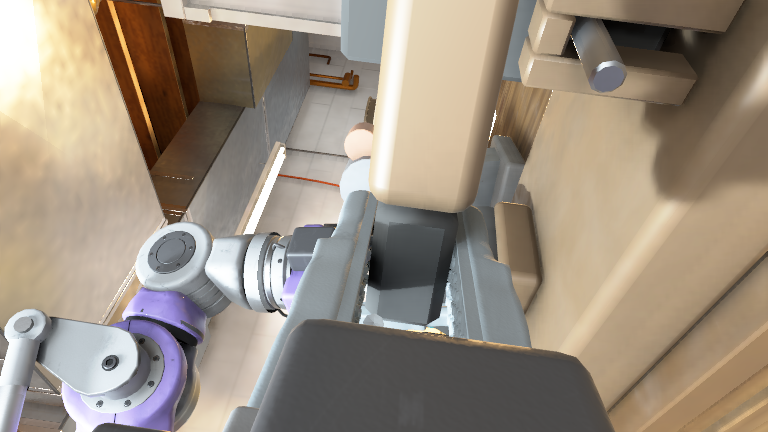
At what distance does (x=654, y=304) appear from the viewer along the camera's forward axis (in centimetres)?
23.7

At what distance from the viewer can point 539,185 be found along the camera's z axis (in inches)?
14.66

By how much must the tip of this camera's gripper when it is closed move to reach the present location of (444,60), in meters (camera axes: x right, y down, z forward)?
(0.004, -0.036, -0.061)

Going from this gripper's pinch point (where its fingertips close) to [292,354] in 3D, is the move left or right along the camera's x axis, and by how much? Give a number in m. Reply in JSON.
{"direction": "left", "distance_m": 0.018}

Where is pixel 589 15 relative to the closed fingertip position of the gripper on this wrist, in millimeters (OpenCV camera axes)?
(64, -73, 3)

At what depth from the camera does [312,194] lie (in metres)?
3.93

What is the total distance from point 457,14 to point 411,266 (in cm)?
6.6

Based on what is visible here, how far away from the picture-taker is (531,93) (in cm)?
65.4

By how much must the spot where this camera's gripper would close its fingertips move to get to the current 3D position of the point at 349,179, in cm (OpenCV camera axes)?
(-5.8, -5.2, 50.6)

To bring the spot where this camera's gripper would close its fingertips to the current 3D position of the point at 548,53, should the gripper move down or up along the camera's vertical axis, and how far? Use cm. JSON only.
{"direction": "up", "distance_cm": 6.3}

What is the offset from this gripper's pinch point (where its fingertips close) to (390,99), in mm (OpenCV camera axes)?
(-8, -28, -55)

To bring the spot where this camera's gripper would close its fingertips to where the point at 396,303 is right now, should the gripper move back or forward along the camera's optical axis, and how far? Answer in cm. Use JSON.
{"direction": "back", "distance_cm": 2.8}

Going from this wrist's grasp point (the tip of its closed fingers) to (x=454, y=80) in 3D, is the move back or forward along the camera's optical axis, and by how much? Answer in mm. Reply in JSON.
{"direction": "back", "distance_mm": 59}

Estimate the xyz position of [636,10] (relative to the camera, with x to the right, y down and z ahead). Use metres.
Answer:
(0.088, -0.072, 0.169)

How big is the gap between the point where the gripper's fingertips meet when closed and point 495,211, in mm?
225

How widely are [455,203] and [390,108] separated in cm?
2.9

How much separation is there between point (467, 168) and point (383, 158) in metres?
0.02

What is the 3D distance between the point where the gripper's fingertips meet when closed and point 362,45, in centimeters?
10.1

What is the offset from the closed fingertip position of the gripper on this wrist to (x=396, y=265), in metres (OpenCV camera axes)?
(-0.006, 0.013, -0.033)

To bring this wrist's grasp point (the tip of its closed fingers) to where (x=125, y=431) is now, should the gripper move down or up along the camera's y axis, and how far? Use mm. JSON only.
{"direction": "down", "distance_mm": 26}
